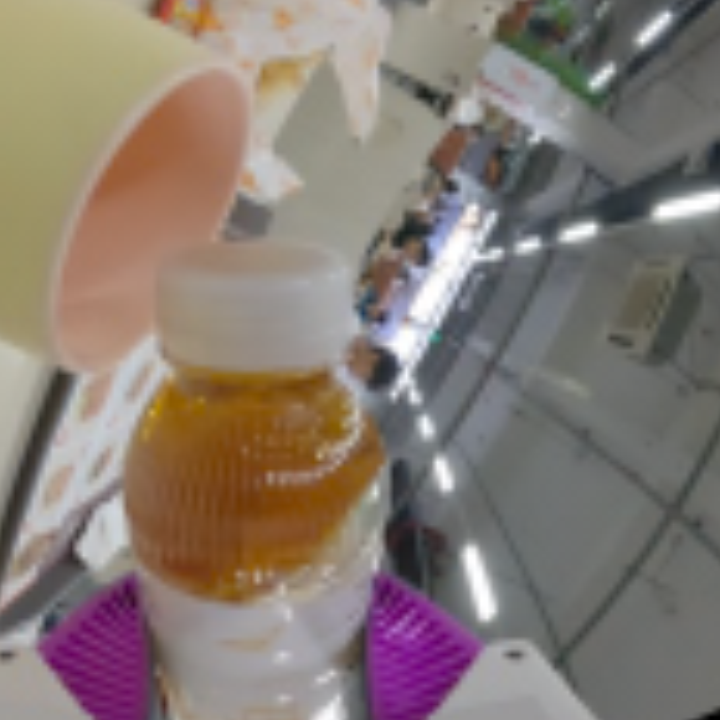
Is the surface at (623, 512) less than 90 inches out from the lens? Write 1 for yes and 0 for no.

0

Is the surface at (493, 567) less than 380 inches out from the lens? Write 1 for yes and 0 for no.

1

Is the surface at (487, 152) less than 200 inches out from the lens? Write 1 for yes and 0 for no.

0

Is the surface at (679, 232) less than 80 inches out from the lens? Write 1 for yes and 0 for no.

0

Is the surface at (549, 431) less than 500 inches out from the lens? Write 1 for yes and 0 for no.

1

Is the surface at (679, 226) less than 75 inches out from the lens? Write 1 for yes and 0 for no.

0

